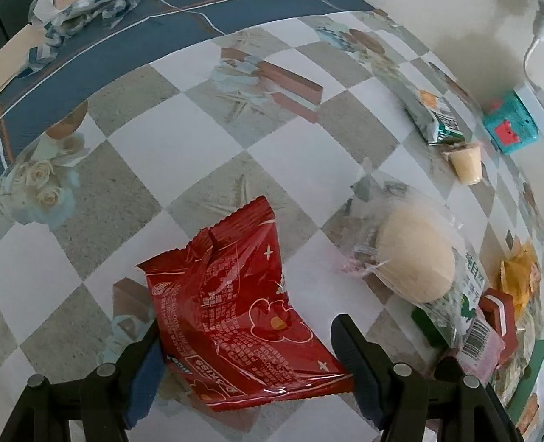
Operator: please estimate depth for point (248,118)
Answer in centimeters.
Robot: 16.6 cm
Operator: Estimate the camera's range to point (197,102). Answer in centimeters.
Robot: 16.0 cm
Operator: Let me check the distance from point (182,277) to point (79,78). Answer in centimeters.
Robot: 19.5 cm
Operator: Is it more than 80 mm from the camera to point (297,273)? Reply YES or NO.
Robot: YES
